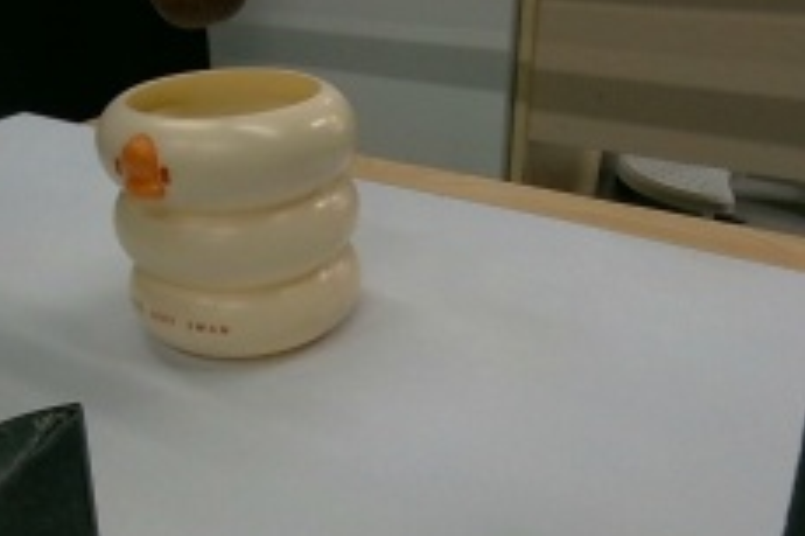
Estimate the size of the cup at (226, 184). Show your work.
True span: about 12.7 cm
Opposite edges: (224, 68), (231, 355)
Apparent span = sqrt((231 - 224)^2 + (355 - 68)^2) = 287 px
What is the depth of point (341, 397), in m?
0.300
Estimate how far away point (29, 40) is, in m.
1.096
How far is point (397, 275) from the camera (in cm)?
38.7
